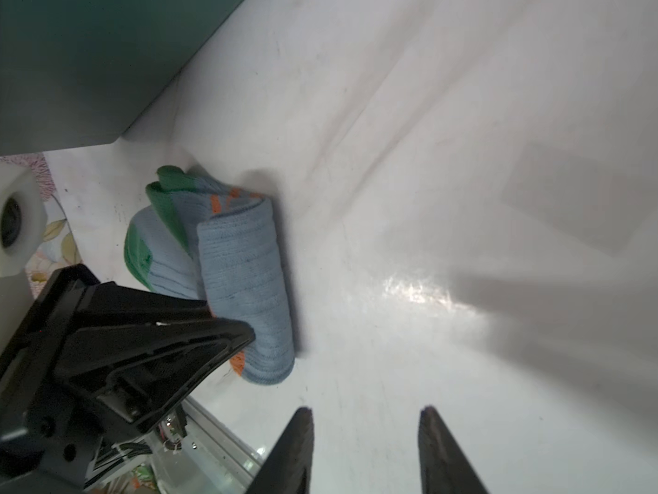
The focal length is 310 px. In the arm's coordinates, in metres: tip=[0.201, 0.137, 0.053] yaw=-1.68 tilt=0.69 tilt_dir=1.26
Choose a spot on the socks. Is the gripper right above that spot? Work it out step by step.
Socks: at (245, 280)
Where the gripper would land: (425, 351)
Gap right in the image ≈ -0.084 m
Gap up in the image ≈ 0.015 m
Image right, in the arm's axes = (cos(yaw), sin(yaw)) = (cos(-1.68), sin(-1.68)) = (-0.109, -0.994)
Image up, in the arm's axes = (-sin(yaw), cos(yaw)) = (0.994, -0.109)
Move = gap right × image right + gap up × image up = -0.084 × (-0.109, -0.994) + 0.015 × (0.994, -0.109) = (0.024, 0.082) m
Target = tip + move = (0.201, 0.137) + (0.024, 0.082) = (0.225, 0.219) m
Distance to move = √(0.024² + 0.082²) = 0.085 m
Lined up (within 0.02 m)? 0.085 ≥ 0.02, so no
